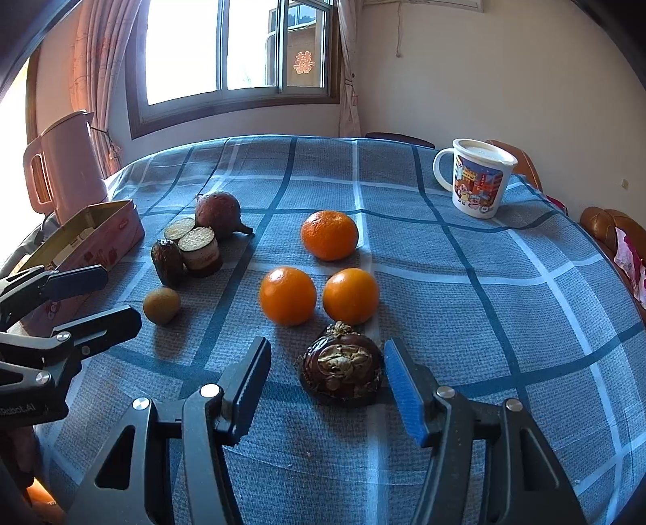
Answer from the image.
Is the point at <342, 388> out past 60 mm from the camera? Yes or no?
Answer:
yes
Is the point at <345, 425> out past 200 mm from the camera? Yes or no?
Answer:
no
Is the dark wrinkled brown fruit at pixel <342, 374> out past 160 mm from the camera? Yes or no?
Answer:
no
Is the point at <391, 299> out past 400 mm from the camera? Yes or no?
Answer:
no
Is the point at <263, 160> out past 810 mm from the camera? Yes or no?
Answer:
no
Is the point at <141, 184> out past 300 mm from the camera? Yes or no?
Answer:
yes
